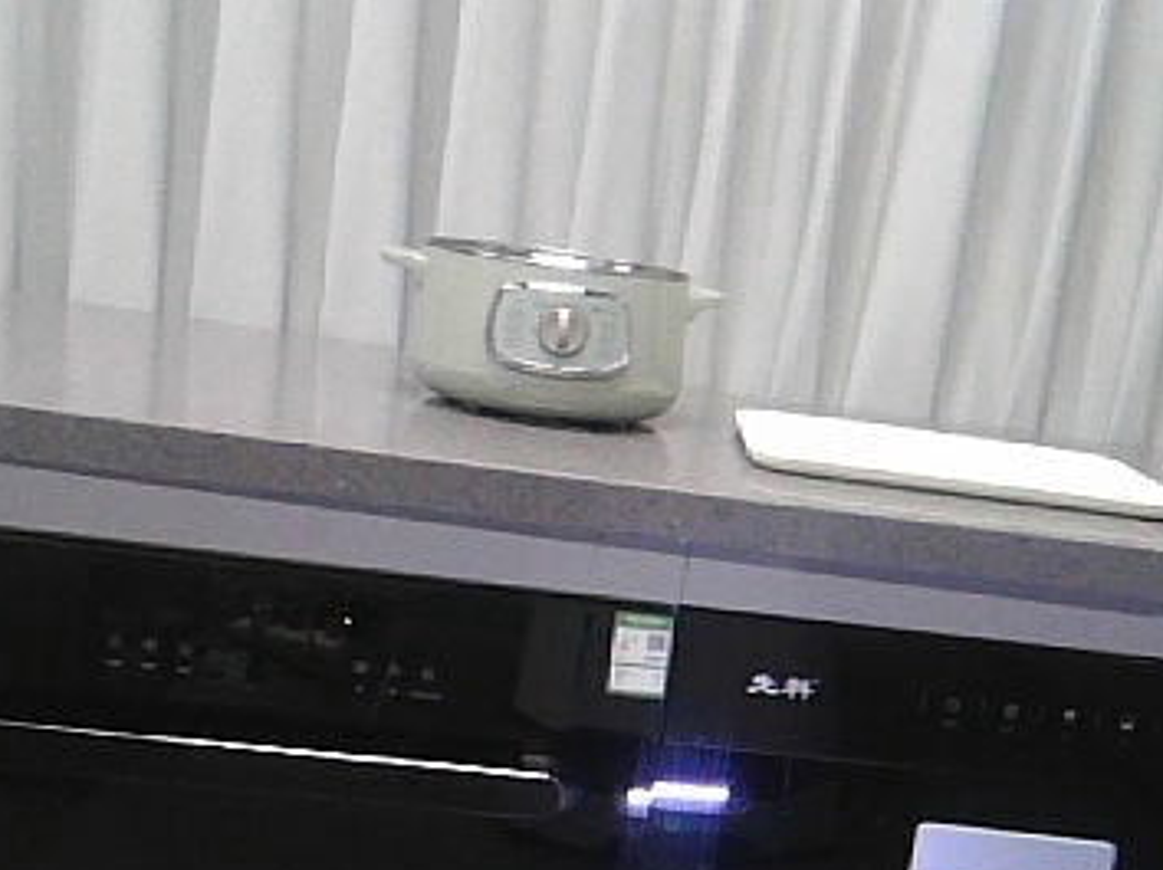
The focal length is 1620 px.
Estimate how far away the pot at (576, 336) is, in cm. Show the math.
Actual size ≈ 23.4 cm
Edges: (410, 316), (681, 350)
Size in the image = sqrt((681 - 410)^2 + (350 - 316)^2) = 273 px
Distance from the camera = focal length * actual size / size in the image = 1620 * 23.4 / 273 = 138.9 cm
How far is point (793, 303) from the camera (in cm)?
178.4
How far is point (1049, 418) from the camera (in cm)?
186.1
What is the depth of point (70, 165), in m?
1.748
